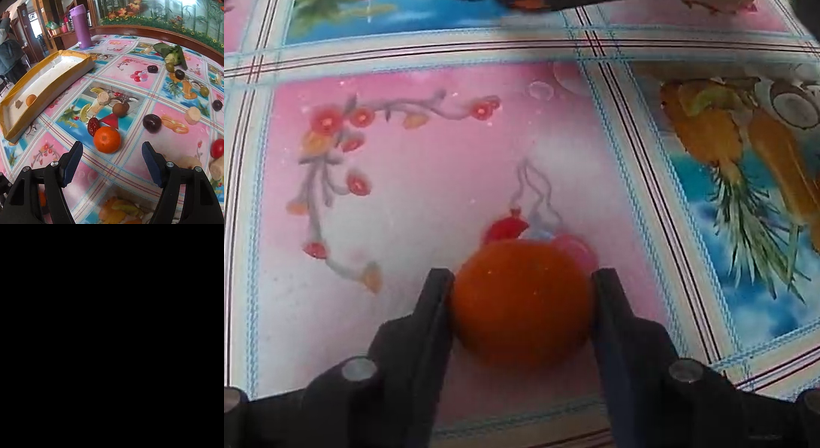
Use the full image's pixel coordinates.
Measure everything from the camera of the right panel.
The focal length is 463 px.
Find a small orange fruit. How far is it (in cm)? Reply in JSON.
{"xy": [522, 309], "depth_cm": 9.6}
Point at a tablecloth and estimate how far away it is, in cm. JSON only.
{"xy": [406, 156], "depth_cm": 15.2}
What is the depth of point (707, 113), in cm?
18.4
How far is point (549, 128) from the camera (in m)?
0.167
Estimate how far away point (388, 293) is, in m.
0.126
